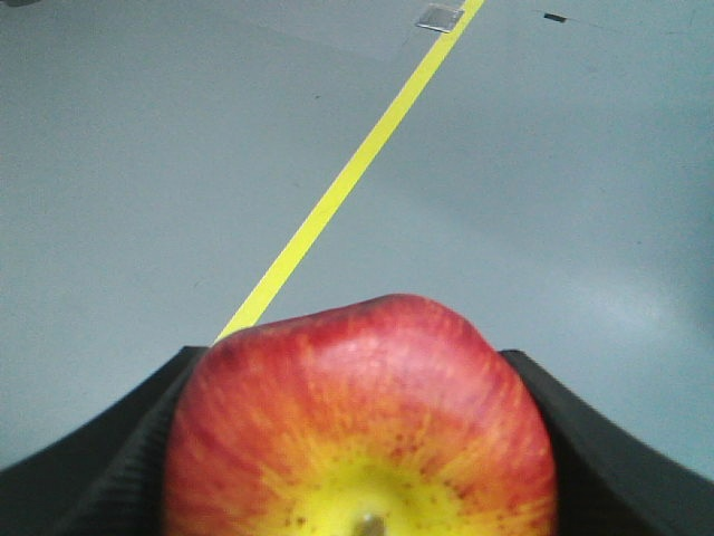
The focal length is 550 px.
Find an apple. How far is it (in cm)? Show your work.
Pixel: (370, 418)
Edge pixels: (174, 415), (539, 415)
Apparent size = 539 - 174 = 365 px
Physical size ~ 6.0 cm
Distance = focal length * physical size / apparent size = 550 * 6.0 / 365 = 9.0 cm
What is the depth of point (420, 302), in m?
0.100
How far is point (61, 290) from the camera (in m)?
1.378
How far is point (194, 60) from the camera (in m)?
1.801
